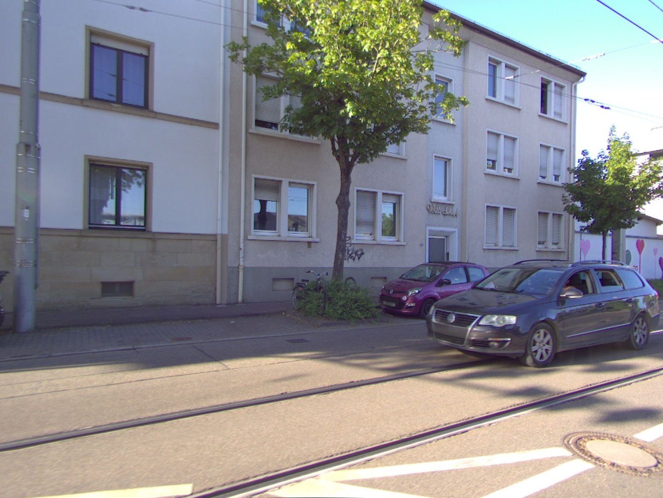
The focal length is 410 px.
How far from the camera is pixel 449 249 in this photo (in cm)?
1725

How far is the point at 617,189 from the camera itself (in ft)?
56.7

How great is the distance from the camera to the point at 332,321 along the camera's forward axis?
9.47 metres

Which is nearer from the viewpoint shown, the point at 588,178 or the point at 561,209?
the point at 588,178

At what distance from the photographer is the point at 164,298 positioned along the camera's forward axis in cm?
1081

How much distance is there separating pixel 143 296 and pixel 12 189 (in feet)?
13.0

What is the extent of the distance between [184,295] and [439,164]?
12.4m

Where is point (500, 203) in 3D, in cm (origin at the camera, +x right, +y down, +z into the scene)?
(748, -193, 1848)

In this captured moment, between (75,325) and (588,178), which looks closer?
(75,325)

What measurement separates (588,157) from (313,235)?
12.7 meters

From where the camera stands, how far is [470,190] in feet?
57.2

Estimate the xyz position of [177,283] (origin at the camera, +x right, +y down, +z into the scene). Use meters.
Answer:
(-4.22, 0.89, 10.95)

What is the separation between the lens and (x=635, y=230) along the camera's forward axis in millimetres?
26263

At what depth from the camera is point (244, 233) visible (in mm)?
11992

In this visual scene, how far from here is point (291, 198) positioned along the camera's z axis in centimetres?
1573

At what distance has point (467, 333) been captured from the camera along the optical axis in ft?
21.2

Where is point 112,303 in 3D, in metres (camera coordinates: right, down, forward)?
(-5.58, 1.32, 10.14)

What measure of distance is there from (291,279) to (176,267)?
3574 millimetres

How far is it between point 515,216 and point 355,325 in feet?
42.6

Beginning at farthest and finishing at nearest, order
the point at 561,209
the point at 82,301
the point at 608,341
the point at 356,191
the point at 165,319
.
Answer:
the point at 561,209 → the point at 356,191 → the point at 82,301 → the point at 165,319 → the point at 608,341

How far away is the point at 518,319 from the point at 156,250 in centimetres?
877

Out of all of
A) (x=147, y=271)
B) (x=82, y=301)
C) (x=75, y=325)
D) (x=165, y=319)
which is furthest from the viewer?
(x=147, y=271)

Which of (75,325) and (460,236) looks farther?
(460,236)
